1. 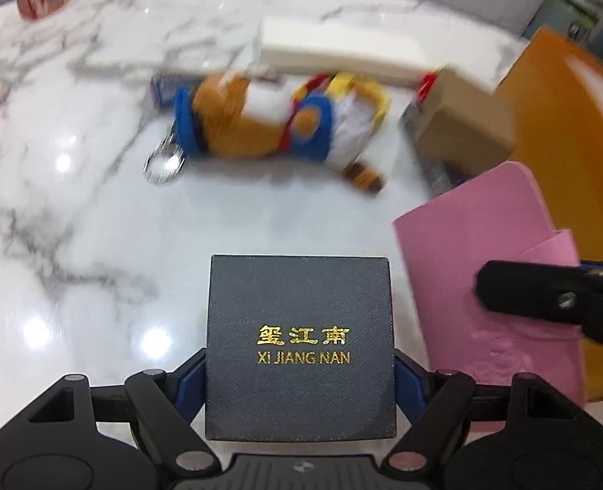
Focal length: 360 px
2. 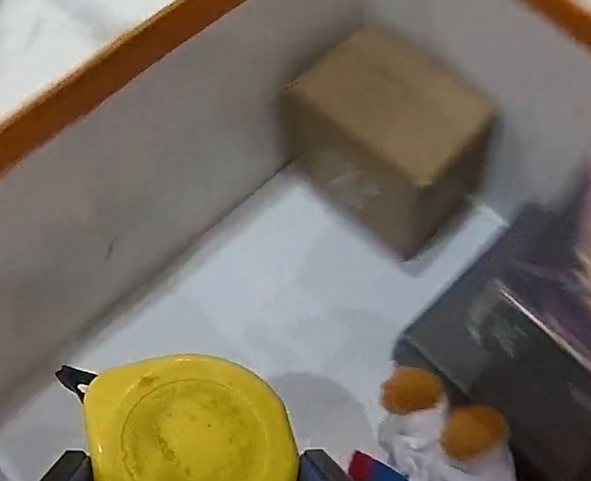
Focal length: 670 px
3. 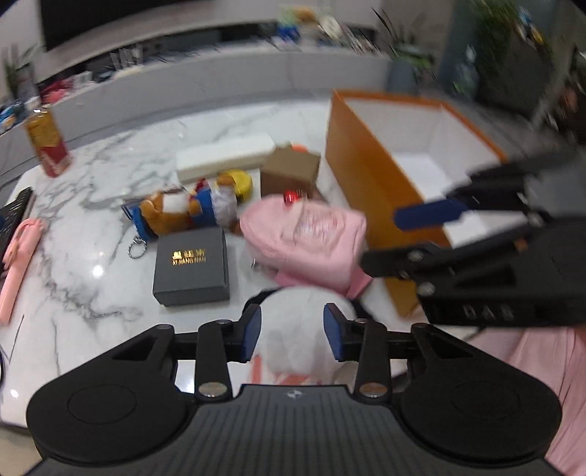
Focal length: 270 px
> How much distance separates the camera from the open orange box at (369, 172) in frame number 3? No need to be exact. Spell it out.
twenty-nine centimetres
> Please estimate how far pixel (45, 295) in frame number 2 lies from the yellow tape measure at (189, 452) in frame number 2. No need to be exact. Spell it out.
ten centimetres
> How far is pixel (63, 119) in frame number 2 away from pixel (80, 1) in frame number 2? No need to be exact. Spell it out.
nineteen centimetres
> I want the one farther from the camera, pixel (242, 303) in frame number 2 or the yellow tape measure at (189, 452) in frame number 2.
pixel (242, 303) in frame number 2
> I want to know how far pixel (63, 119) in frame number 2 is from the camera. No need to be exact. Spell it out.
seventeen centimetres
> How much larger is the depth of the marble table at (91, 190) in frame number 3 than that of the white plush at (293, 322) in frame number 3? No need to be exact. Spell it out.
nineteen centimetres
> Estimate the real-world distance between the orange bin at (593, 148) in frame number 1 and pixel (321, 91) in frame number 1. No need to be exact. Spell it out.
twenty centimetres
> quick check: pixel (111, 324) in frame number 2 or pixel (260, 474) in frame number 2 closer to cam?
pixel (260, 474) in frame number 2
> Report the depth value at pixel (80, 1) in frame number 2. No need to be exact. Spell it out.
thirty-two centimetres
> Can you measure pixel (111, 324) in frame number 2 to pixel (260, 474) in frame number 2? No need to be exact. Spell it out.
twelve centimetres
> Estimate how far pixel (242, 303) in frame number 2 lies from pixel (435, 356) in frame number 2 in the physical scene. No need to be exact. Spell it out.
eight centimetres
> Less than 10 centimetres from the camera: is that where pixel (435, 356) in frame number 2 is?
no
